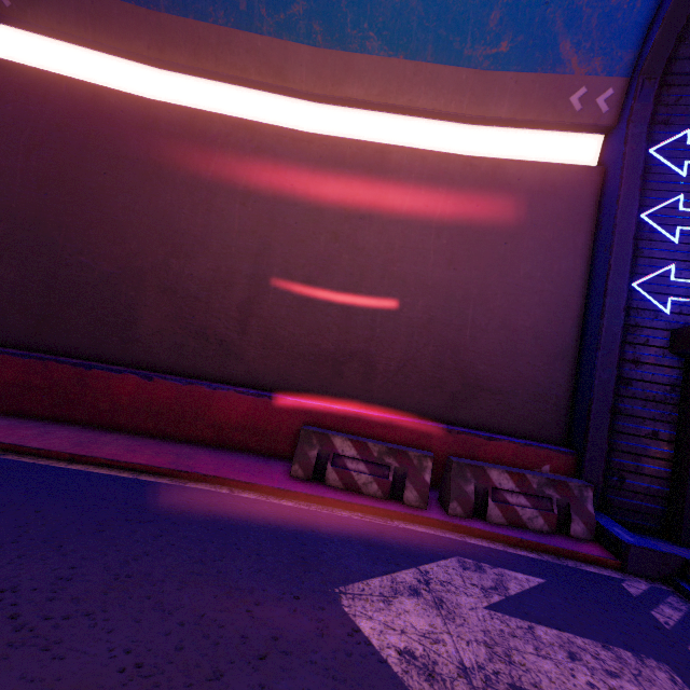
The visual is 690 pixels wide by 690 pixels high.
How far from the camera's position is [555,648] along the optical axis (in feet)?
10.9

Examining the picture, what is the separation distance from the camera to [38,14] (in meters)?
7.52

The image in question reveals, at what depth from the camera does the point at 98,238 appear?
312 inches

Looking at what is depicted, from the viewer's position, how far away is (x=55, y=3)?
7.48m

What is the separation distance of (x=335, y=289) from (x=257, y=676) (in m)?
6.76

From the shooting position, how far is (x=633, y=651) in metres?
3.46

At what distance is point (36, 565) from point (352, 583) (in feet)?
9.97

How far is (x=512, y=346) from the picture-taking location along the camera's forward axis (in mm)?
7750

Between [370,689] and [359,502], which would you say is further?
[359,502]

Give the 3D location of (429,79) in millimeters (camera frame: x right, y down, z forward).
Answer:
(1920, -6030, 7828)

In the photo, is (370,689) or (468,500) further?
(468,500)

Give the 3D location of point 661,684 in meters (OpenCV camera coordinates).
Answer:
(2.84, 3.04, 3.09)

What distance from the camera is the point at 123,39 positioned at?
25.5 ft

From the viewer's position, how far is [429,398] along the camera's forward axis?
25.9ft

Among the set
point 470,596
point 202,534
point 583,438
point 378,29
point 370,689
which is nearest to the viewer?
point 370,689

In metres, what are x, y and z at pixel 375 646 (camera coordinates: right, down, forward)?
(0.26, 2.58, 2.95)

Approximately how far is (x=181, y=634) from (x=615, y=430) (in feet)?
25.5

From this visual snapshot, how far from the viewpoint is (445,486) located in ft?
20.1

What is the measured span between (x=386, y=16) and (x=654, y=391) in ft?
31.3

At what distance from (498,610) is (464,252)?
22.1 feet

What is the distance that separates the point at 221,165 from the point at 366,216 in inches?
144

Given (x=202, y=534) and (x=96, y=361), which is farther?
(x=96, y=361)

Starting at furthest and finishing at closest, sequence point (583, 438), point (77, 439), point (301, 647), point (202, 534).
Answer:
point (583, 438), point (77, 439), point (202, 534), point (301, 647)
